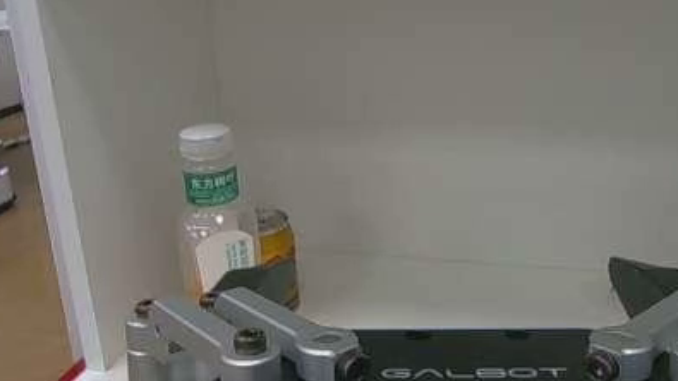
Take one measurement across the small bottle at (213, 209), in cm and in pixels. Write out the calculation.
Actual size ~ 5.1 cm
Opposite edges: (184, 212), (251, 207)
Size in pixels = sqrt((251 - 184)**2 + (212 - 207)**2) = 67 px
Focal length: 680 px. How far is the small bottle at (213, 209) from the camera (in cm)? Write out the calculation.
Distance = focal length * actual size / size in pixels = 680 * 5.1 / 67 = 51.8 cm
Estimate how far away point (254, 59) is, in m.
0.716
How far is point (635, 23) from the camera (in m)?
0.622
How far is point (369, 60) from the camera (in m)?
0.689
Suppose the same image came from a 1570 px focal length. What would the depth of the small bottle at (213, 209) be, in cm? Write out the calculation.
Distance = focal length * actual size / size in pixels = 1570 * 5.1 / 67 = 119.5 cm
